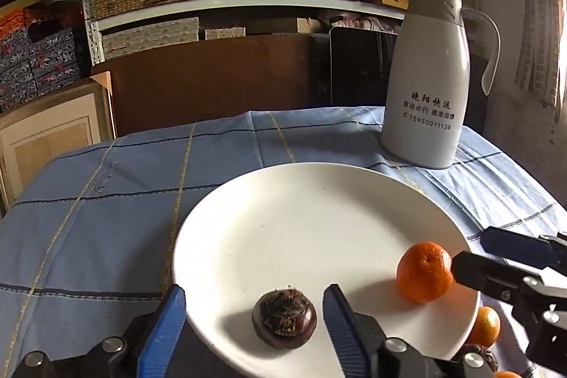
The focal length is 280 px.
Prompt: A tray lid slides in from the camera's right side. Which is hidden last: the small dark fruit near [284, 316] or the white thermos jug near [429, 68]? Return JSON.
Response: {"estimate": "the small dark fruit"}

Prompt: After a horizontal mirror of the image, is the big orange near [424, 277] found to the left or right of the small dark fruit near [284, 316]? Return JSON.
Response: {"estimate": "left"}

